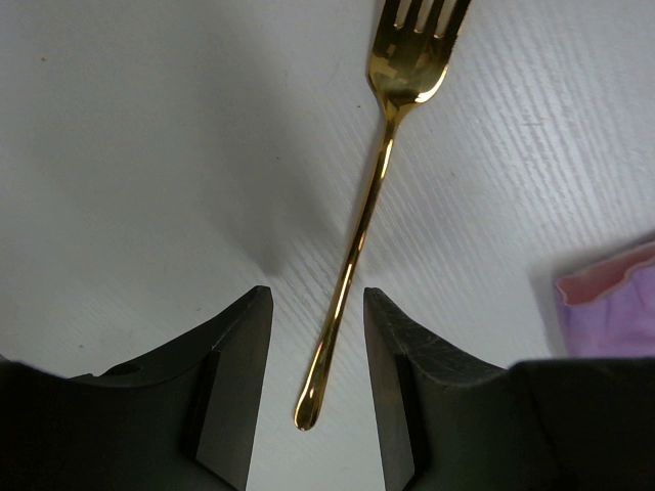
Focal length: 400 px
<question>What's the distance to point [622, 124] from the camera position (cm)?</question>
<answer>In this image, the depth of point [622, 124] is roughly 13.0cm.</answer>
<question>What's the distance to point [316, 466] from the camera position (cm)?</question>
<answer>In this image, the depth of point [316, 466] is roughly 21.0cm.</answer>
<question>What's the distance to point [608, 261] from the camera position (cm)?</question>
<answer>In this image, the depth of point [608, 261] is roughly 14.9cm.</answer>
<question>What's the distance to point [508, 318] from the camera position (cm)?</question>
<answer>In this image, the depth of point [508, 318] is roughly 16.5cm.</answer>
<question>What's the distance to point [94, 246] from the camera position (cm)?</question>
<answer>In this image, the depth of point [94, 246] is roughly 15.2cm.</answer>
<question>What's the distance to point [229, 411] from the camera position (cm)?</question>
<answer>In this image, the depth of point [229, 411] is roughly 9.0cm.</answer>
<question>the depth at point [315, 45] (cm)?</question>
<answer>The estimated depth of point [315, 45] from the camera is 12.0cm.</answer>
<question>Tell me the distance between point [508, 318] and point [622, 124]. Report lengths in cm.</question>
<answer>The direct distance between point [508, 318] and point [622, 124] works out to 8.1cm.</answer>
